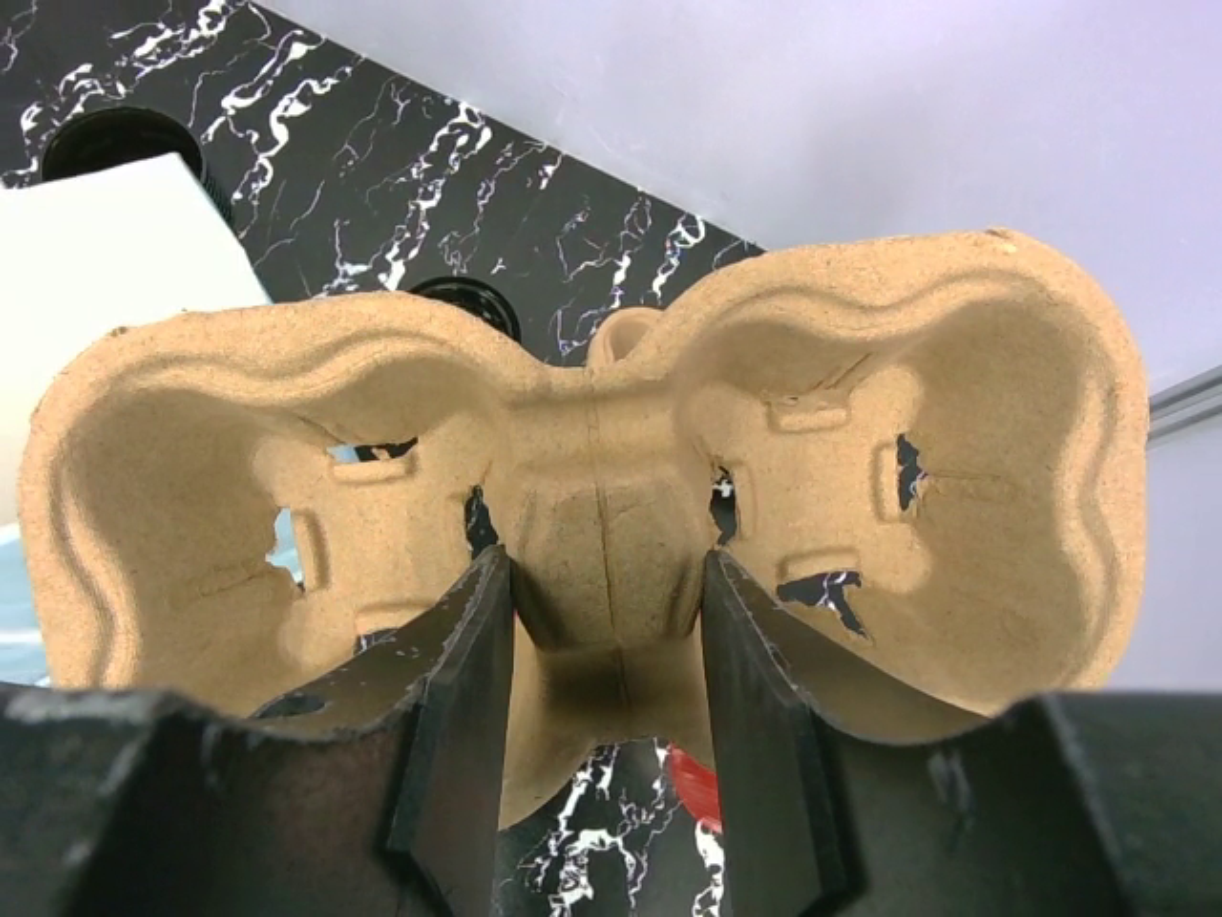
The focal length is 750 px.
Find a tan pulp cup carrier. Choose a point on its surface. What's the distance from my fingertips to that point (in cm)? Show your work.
Where the fingertips would meet: pixel (609, 564), depth ≈ 14.9 cm
Tan pulp cup carrier: pixel (969, 344), depth ≈ 15.3 cm
Forward = object depth − fingertip depth = 15.3 − 14.9 = 0.4 cm
Right of the fingertips ≈ 7.4 cm
Down from the fingertips ≈ -4.4 cm
Total distance = √(forward² + right² + down²) = √(0.4² + 7.4² + (-4.4)²) = 8.6 cm
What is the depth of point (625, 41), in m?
0.534
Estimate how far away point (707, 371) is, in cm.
14.9
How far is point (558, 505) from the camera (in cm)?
13.2
